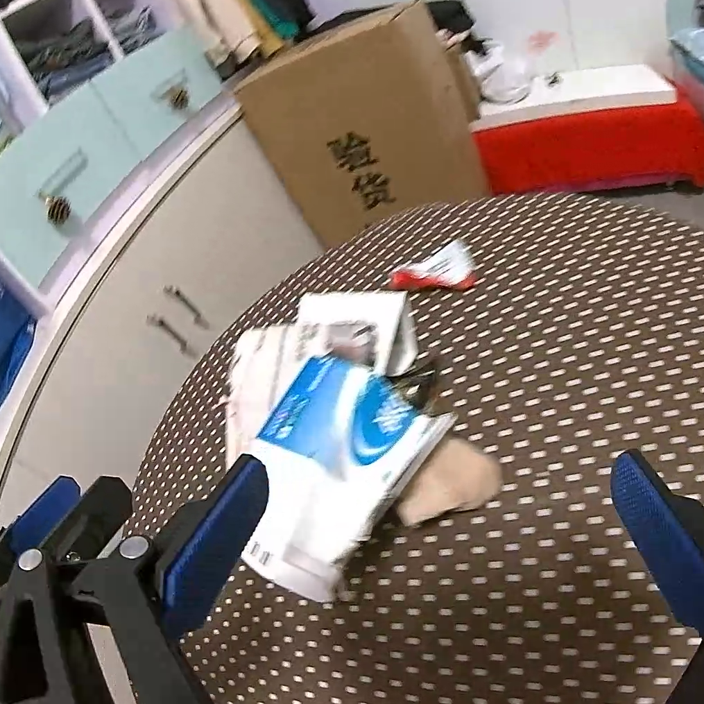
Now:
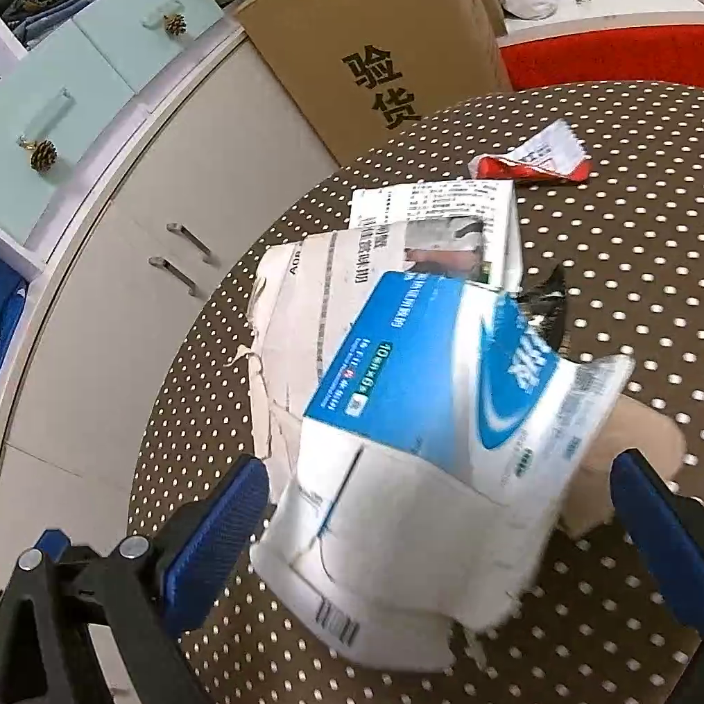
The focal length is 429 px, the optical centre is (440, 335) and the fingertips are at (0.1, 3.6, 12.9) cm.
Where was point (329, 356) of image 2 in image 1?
[274, 405]
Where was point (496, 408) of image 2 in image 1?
[366, 441]
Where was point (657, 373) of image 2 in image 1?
[495, 427]
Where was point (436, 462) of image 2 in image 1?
[324, 469]
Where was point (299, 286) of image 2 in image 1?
[262, 360]
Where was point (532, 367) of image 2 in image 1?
[391, 419]
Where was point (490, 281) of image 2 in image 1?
[375, 365]
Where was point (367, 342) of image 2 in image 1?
[295, 398]
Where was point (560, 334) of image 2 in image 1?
[423, 400]
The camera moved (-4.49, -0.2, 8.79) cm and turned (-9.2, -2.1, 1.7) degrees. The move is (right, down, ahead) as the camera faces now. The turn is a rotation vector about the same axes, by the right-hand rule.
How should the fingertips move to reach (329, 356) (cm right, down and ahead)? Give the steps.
In image 1: (274, 405)
Lens distortion: too large to triangulate
Estimated depth ≈ 15.6 cm
Right of the camera ≈ -4.2 cm
Down from the camera ≈ 0.8 cm
Offset = (right, down, depth) - fingertips = (-4.2, 0.8, 15.6) - (0.1, 3.6, 12.9) = (-4.3, -2.8, 2.7) cm
If I closed now, would that point be between the fingertips? no
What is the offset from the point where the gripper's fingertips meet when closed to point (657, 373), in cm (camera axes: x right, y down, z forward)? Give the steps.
In image 1: (495, 427)
Lens distortion: too large to triangulate
Estimated depth ≈ 15.2 cm
Right of the camera ≈ 8.5 cm
Down from the camera ≈ 1.5 cm
Offset = (right, down, depth) - fingertips = (8.5, 1.5, 15.2) - (0.1, 3.6, 12.9) = (8.4, -2.1, 2.3) cm
If I closed now, would that point be between the fingertips? no
